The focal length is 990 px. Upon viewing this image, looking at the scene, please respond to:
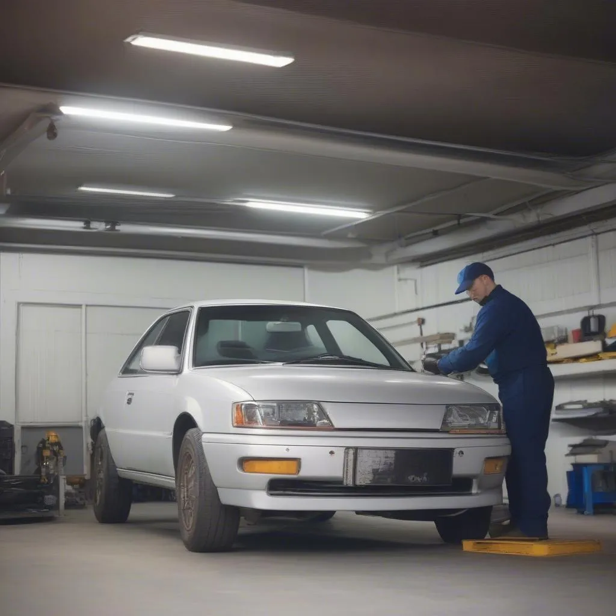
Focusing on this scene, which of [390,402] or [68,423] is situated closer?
[390,402]

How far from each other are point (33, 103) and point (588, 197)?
5.51 metres

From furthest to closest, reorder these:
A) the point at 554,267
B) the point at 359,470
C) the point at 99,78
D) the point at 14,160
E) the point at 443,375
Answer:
the point at 554,267 > the point at 14,160 > the point at 99,78 > the point at 443,375 > the point at 359,470

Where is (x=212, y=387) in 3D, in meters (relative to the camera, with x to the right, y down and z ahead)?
(-0.53, 0.44, 5.50)

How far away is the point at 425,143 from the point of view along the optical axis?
8.80m

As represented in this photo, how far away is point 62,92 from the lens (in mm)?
7496

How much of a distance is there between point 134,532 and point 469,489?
2748mm

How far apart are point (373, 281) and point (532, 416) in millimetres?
8985

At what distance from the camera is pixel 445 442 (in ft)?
17.4

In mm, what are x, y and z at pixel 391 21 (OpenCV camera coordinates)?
(547, -1869, 6434)

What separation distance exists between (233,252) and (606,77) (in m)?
7.07

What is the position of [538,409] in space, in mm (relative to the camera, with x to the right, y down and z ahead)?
(1367, 604, 5848)

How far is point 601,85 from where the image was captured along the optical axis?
304 inches

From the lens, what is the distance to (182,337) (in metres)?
6.78

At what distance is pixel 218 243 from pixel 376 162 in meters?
5.01

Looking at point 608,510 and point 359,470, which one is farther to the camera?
point 608,510

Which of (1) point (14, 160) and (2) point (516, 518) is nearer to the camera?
(2) point (516, 518)

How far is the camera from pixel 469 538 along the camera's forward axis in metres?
6.01

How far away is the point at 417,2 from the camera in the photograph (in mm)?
6129

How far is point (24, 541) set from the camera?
22.1 feet

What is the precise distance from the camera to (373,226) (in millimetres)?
13047

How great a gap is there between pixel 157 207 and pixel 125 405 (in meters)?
5.11

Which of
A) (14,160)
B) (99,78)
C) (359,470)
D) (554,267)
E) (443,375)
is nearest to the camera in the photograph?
(359,470)
